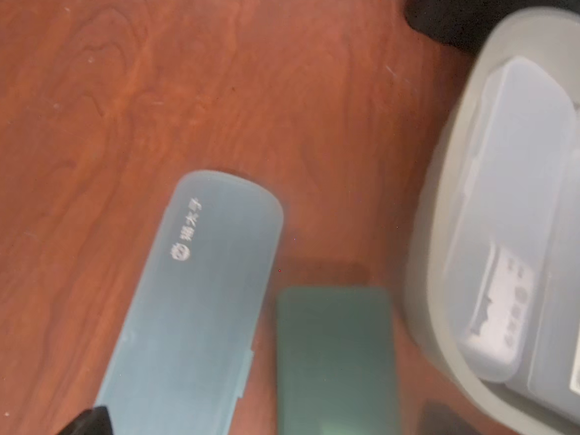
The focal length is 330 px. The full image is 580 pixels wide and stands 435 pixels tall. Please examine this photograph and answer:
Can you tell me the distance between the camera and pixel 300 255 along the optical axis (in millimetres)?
232

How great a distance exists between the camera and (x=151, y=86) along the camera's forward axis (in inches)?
9.80

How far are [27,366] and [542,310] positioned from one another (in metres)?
0.324

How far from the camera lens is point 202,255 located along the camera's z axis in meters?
0.203

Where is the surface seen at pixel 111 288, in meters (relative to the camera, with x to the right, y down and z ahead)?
(-0.115, 0.043, 0.206)

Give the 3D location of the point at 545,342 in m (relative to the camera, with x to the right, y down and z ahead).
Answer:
(0.159, 0.074, 0.217)

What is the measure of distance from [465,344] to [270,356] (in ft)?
0.391

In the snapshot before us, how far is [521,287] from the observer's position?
22.6cm

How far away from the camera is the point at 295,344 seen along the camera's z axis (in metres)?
0.193

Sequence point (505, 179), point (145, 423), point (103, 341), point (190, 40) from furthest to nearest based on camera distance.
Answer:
point (190, 40) > point (505, 179) > point (103, 341) > point (145, 423)

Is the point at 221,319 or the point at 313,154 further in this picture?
the point at 313,154

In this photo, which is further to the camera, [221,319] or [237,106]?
[237,106]

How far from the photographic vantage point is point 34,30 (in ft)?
0.807

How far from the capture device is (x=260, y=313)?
8.52 inches

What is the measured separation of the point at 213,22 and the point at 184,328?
227 mm

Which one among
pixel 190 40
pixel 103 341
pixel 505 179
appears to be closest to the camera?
pixel 103 341

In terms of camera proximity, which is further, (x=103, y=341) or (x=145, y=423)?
(x=103, y=341)

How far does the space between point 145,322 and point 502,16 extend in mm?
319

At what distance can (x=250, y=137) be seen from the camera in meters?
0.251

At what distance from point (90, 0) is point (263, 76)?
0.151 m

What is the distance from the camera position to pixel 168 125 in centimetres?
24.3

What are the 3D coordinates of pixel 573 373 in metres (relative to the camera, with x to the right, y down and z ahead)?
(0.173, 0.090, 0.212)

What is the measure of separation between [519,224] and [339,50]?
184 mm
